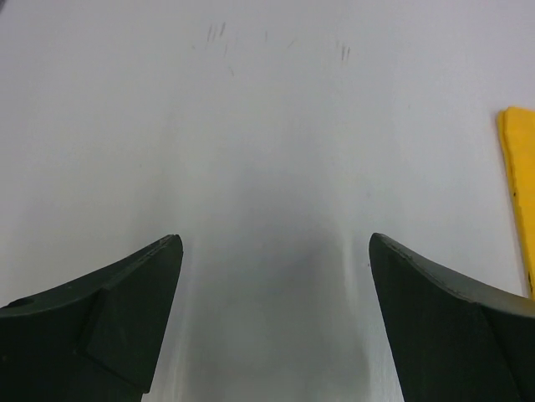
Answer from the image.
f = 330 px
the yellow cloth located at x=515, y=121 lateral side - right
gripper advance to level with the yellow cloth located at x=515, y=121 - 89 mm
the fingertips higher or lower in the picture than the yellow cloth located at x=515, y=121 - lower
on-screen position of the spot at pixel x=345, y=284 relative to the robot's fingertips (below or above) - below
